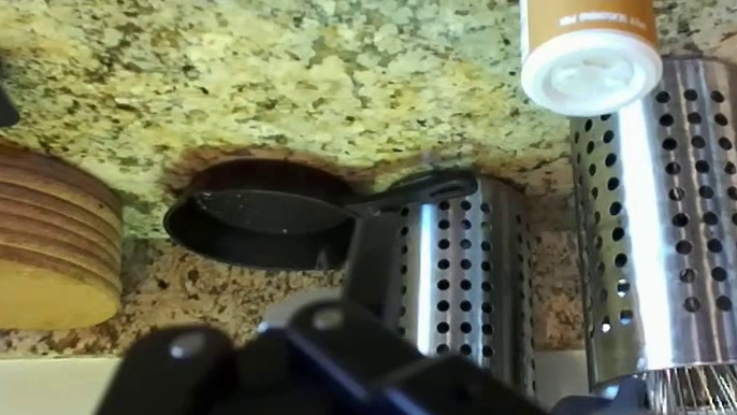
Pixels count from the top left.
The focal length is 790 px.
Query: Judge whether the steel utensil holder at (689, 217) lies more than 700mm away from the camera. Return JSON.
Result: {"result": false}
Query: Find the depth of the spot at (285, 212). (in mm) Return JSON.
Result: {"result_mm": 647}
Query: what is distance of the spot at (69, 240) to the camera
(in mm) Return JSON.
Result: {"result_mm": 588}
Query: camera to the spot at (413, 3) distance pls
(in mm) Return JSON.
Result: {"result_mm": 413}
